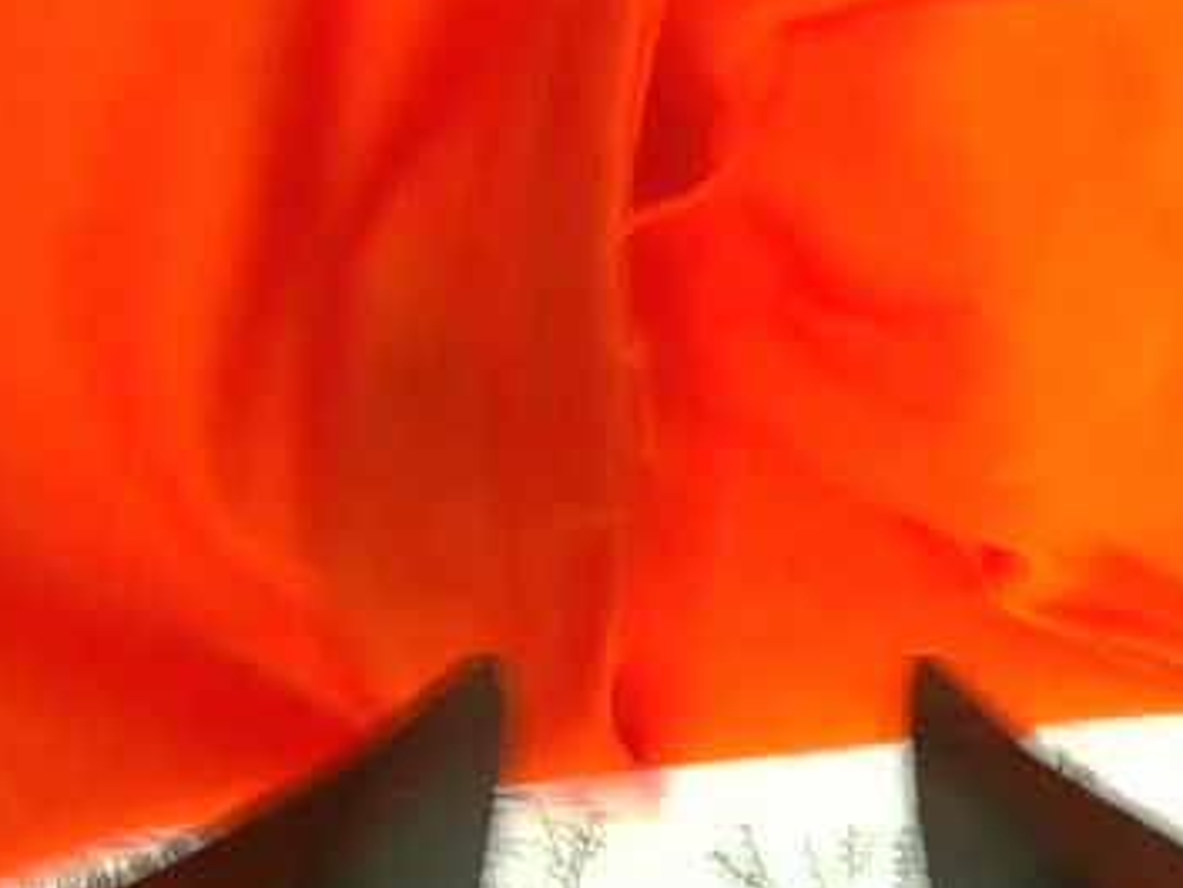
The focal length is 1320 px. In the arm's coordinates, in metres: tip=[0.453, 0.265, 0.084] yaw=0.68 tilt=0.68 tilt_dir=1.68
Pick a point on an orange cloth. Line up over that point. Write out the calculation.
Orange cloth: at (702, 209)
Going straight down, the gripper lands at: (562, 543)
Gap right in the image ≈ 0.023 m
Gap up in the image ≈ 0.047 m
Image right, in the arm's axes = (cos(yaw), sin(yaw)) = (cos(0.68), sin(0.68)) = (0.778, 0.629)
Image up, in the arm's axes = (-sin(yaw), cos(yaw)) = (-0.629, 0.778)
Move = gap right * image right + gap up * image up = 0.023 * (0.778, 0.629) + 0.047 * (-0.629, 0.778) = (-0.012, 0.051) m
New position = tip + move = (0.453, 0.265) + (-0.012, 0.051) = (0.441, 0.316) m
Length of the move = sqrt((-0.012)^2 + 0.051^2) = 0.052 m
Lined up already (within 0.02 m)? 0.052 >= 0.02, so no
